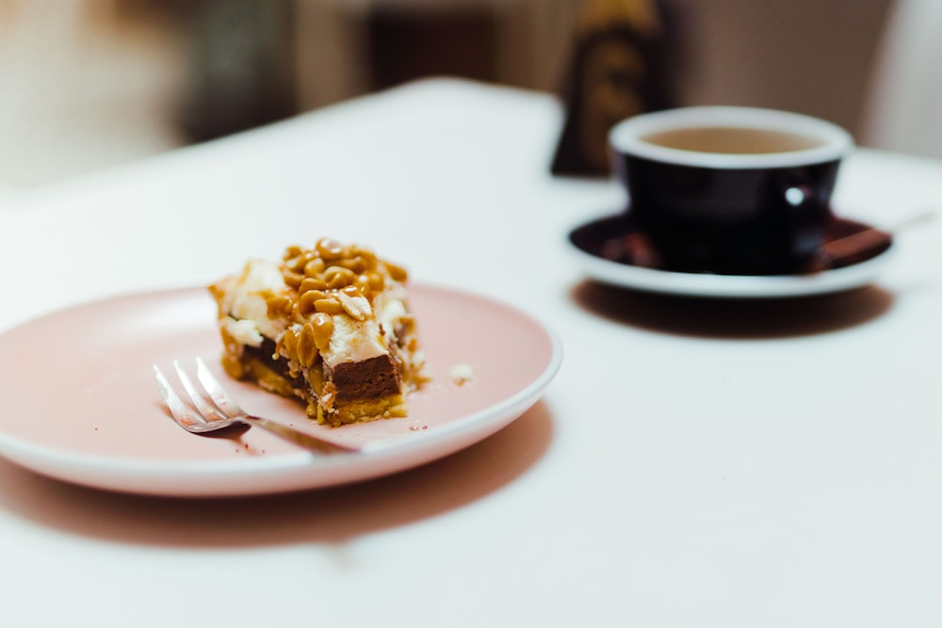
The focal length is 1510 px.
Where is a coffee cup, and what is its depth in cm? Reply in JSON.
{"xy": [729, 185], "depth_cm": 64.0}
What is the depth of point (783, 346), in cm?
62.2
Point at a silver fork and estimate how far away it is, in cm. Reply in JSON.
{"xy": [226, 410], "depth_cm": 52.2}
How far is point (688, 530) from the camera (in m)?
0.49
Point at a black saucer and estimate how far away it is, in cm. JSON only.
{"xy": [644, 273], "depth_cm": 63.7}
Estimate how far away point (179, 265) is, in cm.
74.3
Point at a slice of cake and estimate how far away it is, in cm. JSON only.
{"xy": [324, 330], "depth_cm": 52.4}
